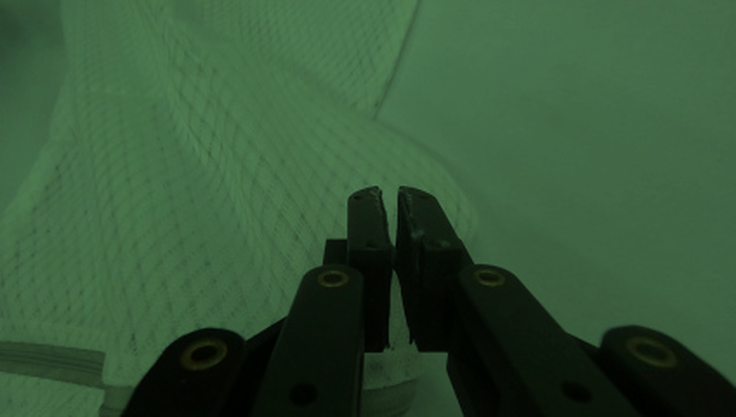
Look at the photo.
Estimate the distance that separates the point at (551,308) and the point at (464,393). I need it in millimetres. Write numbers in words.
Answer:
eighty-one millimetres
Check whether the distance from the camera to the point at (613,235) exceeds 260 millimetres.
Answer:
no
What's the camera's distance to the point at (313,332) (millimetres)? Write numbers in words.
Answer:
fifty-eight millimetres
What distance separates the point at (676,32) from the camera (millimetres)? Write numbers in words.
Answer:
one hundred seventy-five millimetres
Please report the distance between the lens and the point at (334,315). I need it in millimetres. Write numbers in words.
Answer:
sixty-two millimetres
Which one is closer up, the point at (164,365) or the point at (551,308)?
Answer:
the point at (164,365)
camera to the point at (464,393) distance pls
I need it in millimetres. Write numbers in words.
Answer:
sixty-nine millimetres
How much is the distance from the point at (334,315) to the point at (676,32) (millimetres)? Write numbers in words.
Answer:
two hundred thirteen millimetres
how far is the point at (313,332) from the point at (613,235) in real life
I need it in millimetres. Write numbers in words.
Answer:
one hundred thirty-one millimetres
